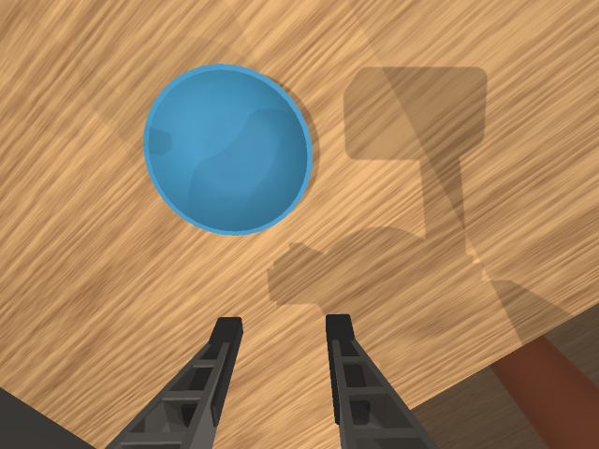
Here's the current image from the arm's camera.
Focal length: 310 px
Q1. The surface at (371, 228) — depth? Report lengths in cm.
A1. The depth is 23.2 centimeters.

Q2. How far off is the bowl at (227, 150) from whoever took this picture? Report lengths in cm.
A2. I'd estimate 20.9 centimeters.

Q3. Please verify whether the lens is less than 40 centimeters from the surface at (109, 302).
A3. Yes

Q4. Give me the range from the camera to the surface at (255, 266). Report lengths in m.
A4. Approximately 0.244 meters.

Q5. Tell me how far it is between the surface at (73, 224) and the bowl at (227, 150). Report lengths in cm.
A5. ~13.3 centimeters

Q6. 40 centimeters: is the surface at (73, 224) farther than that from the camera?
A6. No

